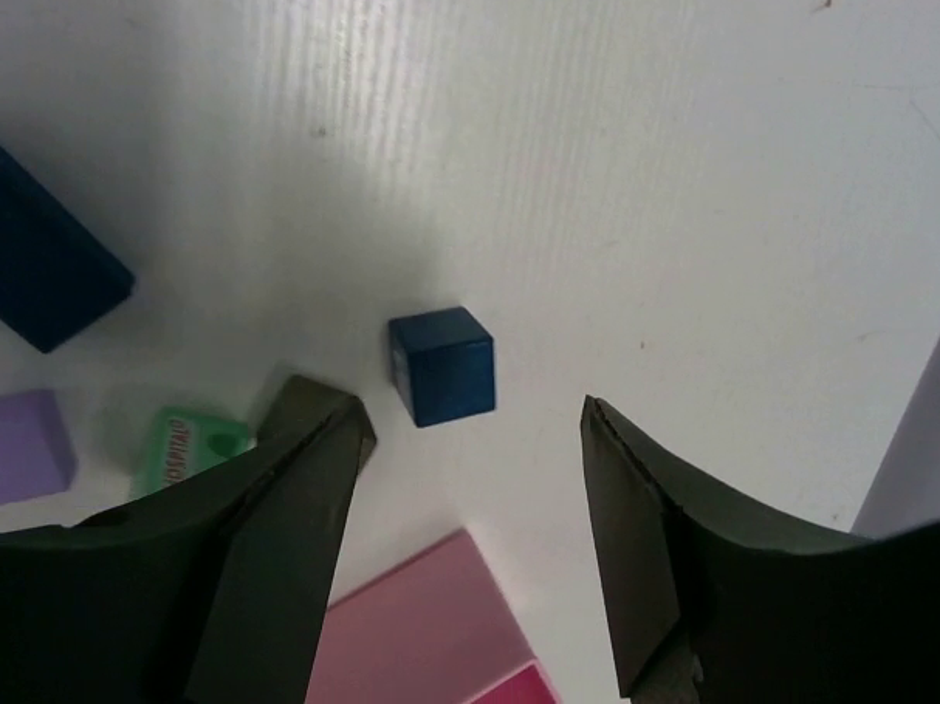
**Question:** Which is nearer the fingertip pads, the blue brick at column 442, row 352 or the green block at column 191, row 441?
**Answer:** The blue brick

**Question:** right of the claw: the lilac block at column 36, row 447?
**Answer:** No

**Question:** i need the depth for the lilac block at column 36, row 447
**Answer:** 17.5 centimetres

